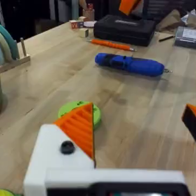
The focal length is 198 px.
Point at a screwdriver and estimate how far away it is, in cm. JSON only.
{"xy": [130, 64], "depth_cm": 58.0}
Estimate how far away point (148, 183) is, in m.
0.100
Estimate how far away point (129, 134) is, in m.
0.393
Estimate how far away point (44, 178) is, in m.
0.109
